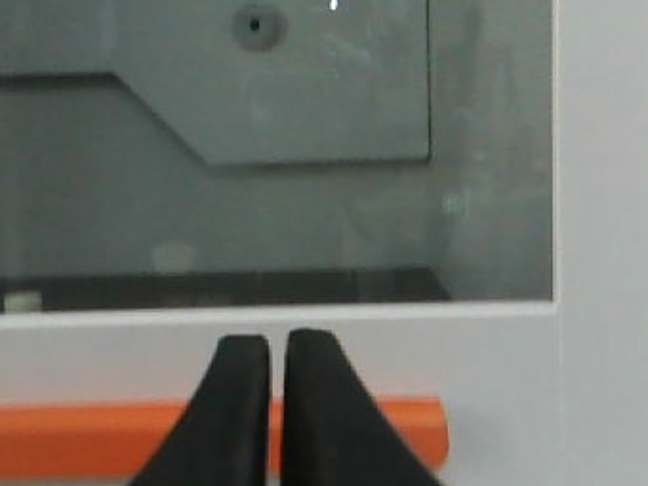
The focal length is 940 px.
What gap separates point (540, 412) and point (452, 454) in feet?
0.146

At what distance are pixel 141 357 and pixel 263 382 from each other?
1.114ft

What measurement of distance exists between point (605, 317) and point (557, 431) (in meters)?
0.057

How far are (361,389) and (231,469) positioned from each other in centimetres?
2.1

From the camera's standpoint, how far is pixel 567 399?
44.7 cm

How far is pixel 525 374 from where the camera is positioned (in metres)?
0.443

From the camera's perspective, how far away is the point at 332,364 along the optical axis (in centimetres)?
10.9

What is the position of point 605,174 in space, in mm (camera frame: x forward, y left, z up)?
(436, -128, 32)

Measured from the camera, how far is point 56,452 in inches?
16.57

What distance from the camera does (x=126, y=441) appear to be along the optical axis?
420 millimetres

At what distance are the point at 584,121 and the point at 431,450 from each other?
163 mm

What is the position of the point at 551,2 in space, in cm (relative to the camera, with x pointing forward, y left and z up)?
(42.3, -10.2, 10.8)

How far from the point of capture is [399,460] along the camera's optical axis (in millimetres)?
89

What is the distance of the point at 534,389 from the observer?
1.459ft

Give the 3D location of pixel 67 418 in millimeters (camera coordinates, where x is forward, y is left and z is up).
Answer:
(423, 114, -78)

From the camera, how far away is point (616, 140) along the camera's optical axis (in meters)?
0.433

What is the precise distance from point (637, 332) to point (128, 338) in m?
0.232

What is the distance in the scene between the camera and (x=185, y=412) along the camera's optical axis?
94 mm
